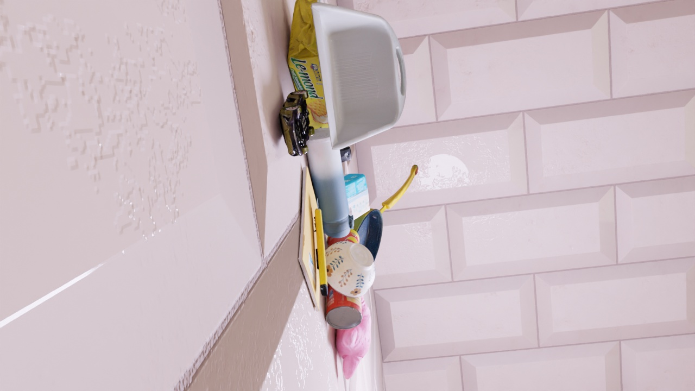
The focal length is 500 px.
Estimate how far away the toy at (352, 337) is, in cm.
106.8
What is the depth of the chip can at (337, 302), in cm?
101.2
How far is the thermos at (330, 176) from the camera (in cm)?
97.3
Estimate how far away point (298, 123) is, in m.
0.699
